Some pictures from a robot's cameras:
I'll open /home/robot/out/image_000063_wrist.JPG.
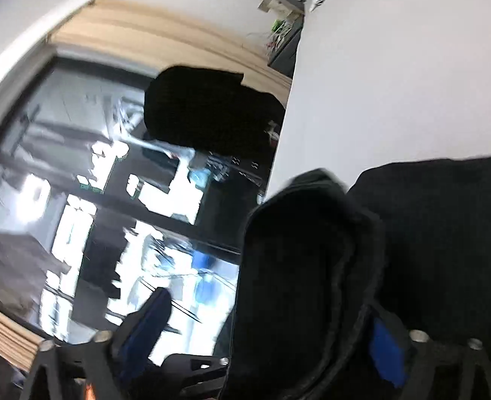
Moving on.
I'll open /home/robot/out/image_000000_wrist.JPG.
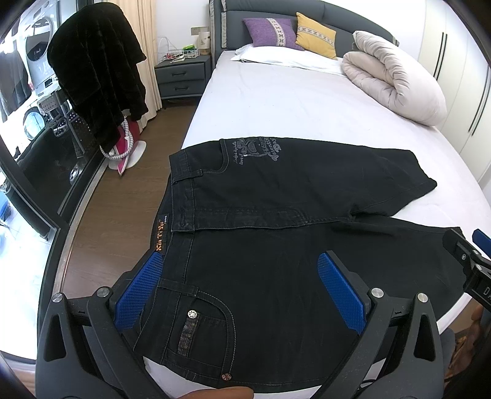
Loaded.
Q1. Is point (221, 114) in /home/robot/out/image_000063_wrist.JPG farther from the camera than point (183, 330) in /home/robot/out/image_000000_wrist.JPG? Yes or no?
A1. Yes

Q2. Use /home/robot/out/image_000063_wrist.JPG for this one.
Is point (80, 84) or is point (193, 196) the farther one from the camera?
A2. Point (193, 196)

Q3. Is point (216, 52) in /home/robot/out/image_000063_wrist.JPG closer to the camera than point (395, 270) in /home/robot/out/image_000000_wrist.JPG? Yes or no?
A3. No

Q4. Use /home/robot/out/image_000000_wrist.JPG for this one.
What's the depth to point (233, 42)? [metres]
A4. Around 1.3 metres

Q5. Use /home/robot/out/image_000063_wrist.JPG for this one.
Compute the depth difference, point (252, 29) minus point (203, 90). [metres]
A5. Around 0.3 metres

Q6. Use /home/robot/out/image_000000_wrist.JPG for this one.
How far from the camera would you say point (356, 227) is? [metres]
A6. Around 0.3 metres

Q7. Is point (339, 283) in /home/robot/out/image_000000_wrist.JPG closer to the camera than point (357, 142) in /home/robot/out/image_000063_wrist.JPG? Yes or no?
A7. Yes

